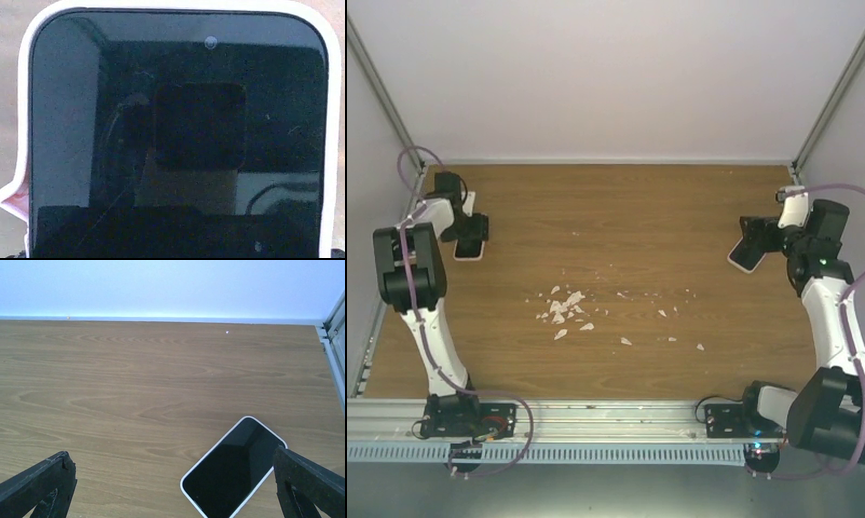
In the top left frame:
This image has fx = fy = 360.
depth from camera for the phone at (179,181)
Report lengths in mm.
79
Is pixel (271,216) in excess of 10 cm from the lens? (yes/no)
no
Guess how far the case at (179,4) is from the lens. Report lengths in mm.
82
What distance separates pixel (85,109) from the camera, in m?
0.079
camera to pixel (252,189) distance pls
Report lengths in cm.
7.8
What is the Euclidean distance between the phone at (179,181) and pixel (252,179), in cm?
1.6
